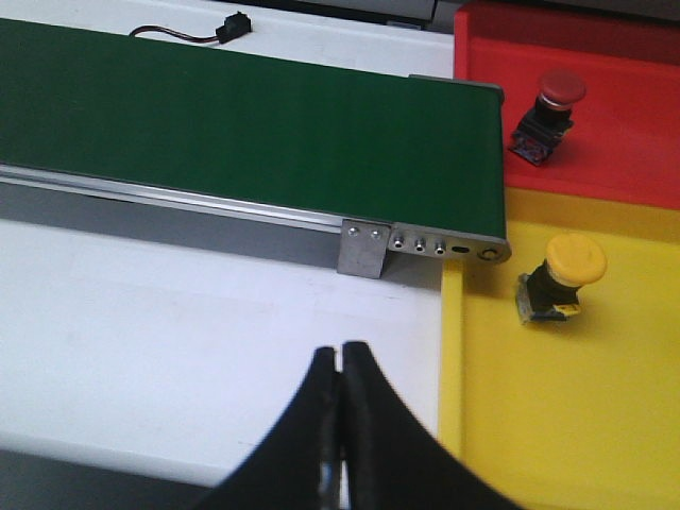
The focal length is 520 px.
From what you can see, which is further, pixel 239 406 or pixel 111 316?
pixel 111 316

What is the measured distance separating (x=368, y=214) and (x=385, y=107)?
10.3cm

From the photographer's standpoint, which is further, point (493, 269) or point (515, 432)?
point (493, 269)

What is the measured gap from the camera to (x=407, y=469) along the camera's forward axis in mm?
68

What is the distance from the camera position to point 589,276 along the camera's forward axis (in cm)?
32.8

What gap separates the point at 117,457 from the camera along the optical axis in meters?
0.325

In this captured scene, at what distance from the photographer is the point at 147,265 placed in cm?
40.0

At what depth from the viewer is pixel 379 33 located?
574mm

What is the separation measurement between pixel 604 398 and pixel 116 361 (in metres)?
0.332

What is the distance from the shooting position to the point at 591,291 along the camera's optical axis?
0.406 metres

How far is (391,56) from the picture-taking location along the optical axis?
1.817 ft

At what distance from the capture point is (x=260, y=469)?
6.9cm

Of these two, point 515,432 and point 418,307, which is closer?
point 515,432

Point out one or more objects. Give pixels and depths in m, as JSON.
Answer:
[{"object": "green conveyor belt", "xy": [244, 128], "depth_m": 0.388}, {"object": "red tray", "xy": [627, 128], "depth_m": 0.509}, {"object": "yellow tray", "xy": [574, 425], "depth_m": 0.347}, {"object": "white desk", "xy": [191, 319], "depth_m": 0.378}]

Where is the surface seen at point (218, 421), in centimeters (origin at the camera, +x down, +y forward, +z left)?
(11.5, 33.9, 7.6)

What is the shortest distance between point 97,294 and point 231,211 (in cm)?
12.1

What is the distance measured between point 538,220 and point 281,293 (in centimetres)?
22.2

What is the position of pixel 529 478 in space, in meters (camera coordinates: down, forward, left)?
(0.147, 0.328, -0.120)
